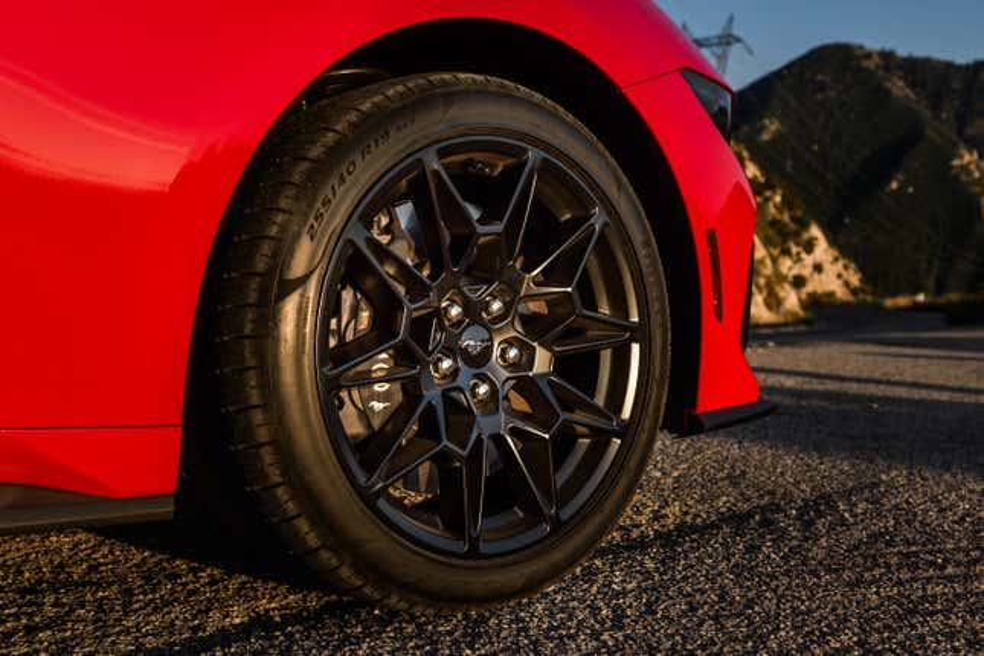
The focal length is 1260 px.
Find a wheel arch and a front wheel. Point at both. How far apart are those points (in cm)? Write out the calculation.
Wheel arch: pixel (566, 92), depth ≈ 187.2 cm
Front wheel: pixel (441, 340), depth ≈ 165.1 cm
Offset across the image ≈ 40.7 cm
Depth offset = 187.2 − 165.1 = 22.1 cm
Distance = √(offset across the image² + depth offset²) = √(40.7² + 22.1²) = 46.3 cm
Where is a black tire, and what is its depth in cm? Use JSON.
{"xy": [292, 307], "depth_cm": 148.9}
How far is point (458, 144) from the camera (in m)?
1.643
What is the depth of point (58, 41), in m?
1.390
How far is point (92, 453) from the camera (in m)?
1.437
